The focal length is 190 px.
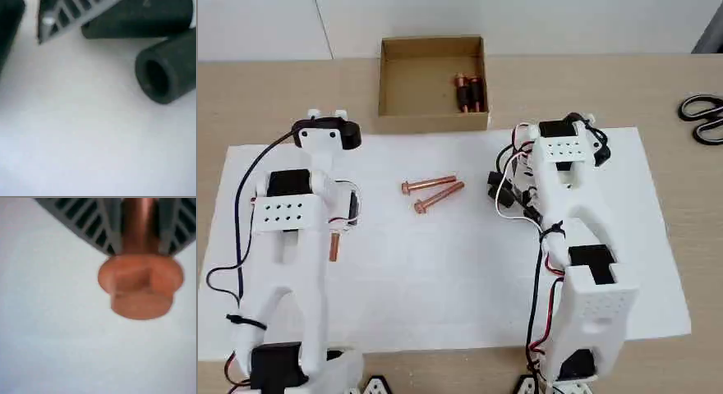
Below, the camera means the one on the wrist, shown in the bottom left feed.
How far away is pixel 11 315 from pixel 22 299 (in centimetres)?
2.3

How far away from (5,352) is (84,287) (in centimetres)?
12.2

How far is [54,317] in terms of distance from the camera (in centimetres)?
19.4

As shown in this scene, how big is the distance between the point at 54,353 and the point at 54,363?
1.5 cm

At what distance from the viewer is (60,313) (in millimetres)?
193

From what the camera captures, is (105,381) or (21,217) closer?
(21,217)

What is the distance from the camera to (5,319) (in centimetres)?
19.3

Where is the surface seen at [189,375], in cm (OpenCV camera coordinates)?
(11.0, 9.6, 23.2)

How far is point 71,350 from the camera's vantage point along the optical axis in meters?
0.212

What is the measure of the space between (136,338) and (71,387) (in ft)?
0.347

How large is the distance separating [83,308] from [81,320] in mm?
15

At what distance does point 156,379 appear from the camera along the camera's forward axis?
23.4cm

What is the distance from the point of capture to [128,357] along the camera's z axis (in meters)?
0.219

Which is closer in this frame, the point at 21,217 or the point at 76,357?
the point at 21,217

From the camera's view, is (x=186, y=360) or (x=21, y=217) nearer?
(x=21, y=217)

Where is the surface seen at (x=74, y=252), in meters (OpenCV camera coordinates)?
(-0.022, -0.040, 0.169)

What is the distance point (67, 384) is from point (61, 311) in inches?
4.04

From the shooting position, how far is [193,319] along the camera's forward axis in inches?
7.90

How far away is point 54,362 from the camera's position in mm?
219

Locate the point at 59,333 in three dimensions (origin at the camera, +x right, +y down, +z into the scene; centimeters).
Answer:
(-4.2, 4.2, 20.3)

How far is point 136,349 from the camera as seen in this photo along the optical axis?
0.214 metres
